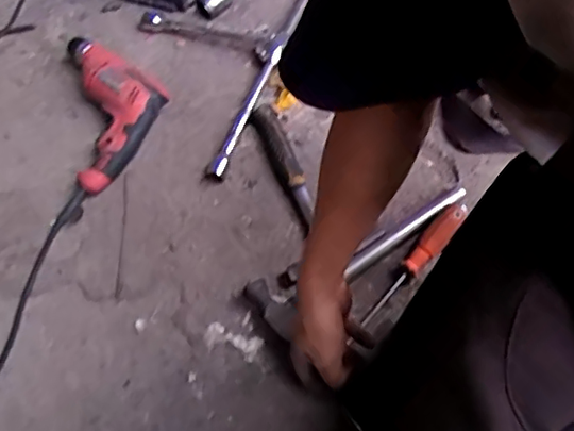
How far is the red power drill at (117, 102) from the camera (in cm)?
92.6
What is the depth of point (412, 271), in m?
0.760
